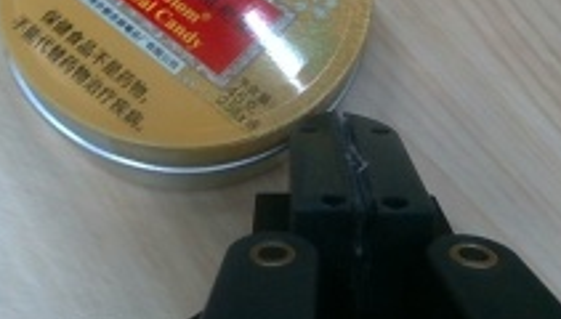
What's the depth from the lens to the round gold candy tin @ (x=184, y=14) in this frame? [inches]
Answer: Around 4.6 in
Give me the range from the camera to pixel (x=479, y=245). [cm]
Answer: Around 7.5 cm
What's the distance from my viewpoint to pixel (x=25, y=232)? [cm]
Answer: Around 11.2 cm
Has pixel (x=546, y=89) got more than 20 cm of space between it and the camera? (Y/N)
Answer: N
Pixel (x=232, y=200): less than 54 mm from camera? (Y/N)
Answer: N
